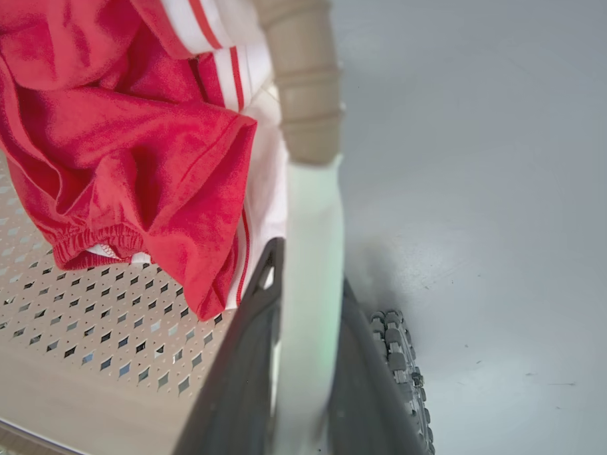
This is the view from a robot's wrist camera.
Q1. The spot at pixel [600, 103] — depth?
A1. 37.6 cm

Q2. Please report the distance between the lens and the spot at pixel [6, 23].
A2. 15.2 cm

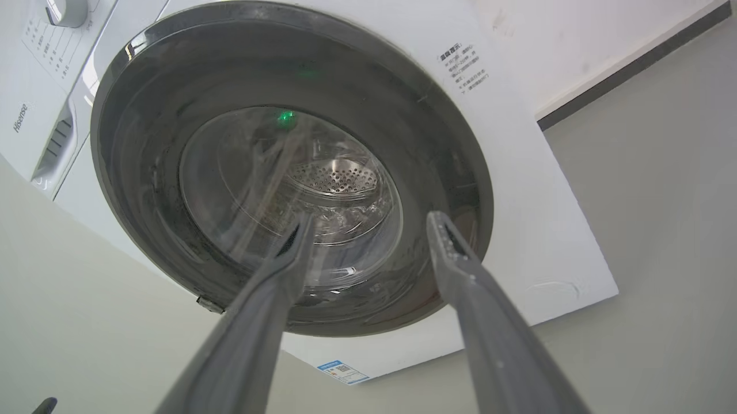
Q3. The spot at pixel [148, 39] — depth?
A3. 25.1 cm

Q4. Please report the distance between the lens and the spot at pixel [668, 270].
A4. 45.2 cm

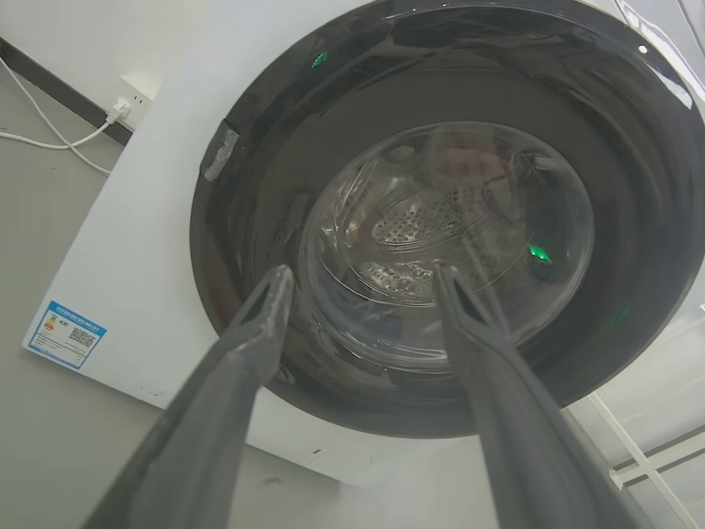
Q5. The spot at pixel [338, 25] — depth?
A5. 25.0 cm

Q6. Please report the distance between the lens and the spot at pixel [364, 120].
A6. 29.6 cm

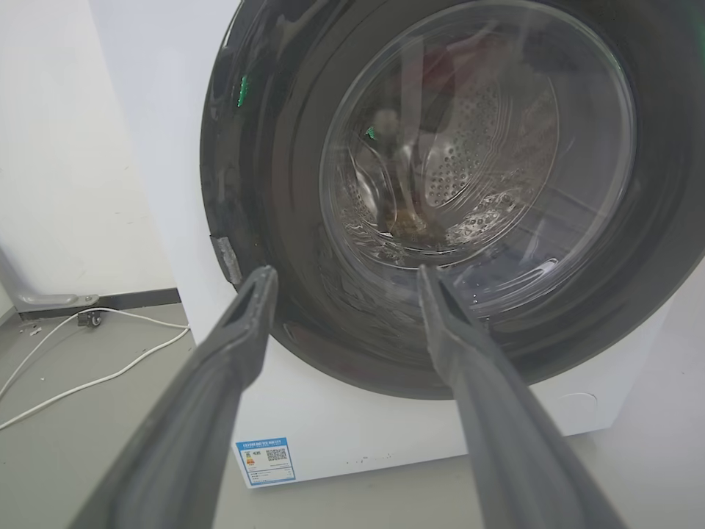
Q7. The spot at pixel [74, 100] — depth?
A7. 77.1 cm

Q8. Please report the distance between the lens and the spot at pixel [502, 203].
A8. 43.5 cm

